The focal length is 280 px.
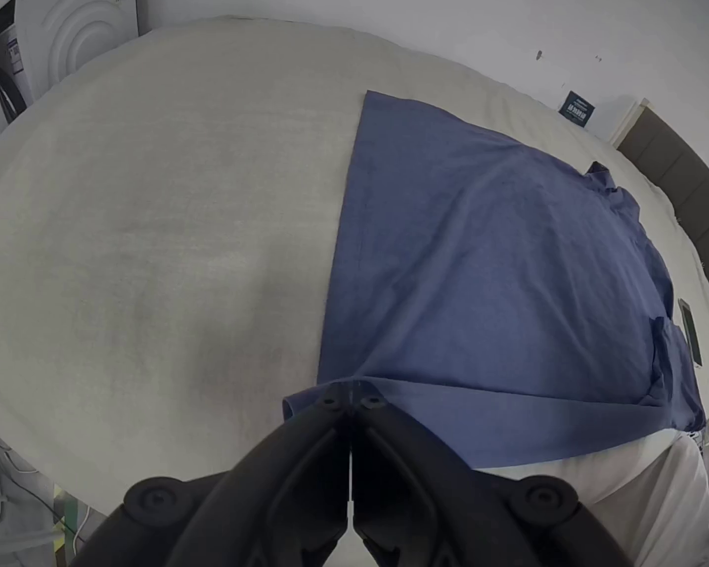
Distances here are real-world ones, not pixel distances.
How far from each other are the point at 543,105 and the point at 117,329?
1272mm

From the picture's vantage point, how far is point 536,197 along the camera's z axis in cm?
32.0

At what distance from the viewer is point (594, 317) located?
0.242m

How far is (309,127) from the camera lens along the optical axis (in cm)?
28.4

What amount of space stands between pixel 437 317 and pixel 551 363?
4.81 inches

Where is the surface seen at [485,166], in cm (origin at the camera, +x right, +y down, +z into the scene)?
(17.2, -15.0, 32.1)

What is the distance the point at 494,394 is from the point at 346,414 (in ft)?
0.464

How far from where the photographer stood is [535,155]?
390 millimetres

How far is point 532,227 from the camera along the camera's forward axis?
283mm

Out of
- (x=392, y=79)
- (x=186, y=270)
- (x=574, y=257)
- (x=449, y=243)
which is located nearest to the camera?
(x=186, y=270)

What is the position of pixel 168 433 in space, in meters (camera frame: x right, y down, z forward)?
(-0.105, 0.088, 0.123)

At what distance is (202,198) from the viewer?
0.207 metres

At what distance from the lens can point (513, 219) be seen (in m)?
0.279

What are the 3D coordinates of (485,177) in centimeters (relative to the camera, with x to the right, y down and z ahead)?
(16.2, -12.8, 30.6)

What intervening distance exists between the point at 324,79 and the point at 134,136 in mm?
294

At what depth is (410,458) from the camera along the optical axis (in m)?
0.064

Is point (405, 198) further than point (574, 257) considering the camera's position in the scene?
No

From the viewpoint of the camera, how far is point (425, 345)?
0.184 meters

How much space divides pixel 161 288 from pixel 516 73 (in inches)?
51.10

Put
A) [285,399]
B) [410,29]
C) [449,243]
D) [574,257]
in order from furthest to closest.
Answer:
1. [410,29]
2. [574,257]
3. [449,243]
4. [285,399]

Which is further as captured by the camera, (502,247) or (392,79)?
(392,79)

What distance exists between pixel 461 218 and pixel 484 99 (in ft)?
1.555

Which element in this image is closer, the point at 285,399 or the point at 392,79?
the point at 285,399
